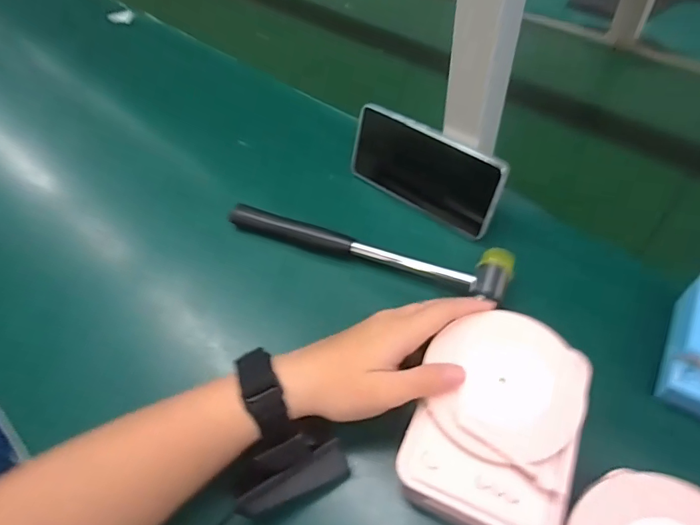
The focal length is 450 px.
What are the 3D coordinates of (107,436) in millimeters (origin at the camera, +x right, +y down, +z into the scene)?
(-152, 110, 302)

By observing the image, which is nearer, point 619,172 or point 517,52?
point 619,172

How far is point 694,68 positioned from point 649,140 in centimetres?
20.4

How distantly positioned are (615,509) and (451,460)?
9.1 centimetres

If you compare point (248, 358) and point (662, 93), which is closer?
point (248, 358)

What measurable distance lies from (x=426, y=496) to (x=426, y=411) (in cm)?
4.8

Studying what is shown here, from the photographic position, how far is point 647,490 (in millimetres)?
243

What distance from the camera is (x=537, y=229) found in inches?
17.13

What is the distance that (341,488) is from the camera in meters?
0.315

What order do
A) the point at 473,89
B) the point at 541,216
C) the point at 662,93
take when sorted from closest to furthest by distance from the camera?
1. the point at 473,89
2. the point at 541,216
3. the point at 662,93

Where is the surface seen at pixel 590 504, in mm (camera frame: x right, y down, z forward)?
(134, 133, 242)

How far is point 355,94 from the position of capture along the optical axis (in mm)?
954

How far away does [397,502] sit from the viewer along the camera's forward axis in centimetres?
31.1

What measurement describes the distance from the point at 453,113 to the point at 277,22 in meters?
0.596

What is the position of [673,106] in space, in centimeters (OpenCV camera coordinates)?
(49.6, -23.9, 64.8)

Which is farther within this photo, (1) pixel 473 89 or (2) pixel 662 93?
(2) pixel 662 93

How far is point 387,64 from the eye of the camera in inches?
36.51

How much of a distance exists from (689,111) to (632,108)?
0.253 feet

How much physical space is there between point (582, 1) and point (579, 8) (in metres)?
0.027

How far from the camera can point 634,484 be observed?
9.65 inches

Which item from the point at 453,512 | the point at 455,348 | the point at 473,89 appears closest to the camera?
the point at 453,512

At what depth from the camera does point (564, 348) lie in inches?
11.57

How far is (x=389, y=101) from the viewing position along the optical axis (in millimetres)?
962
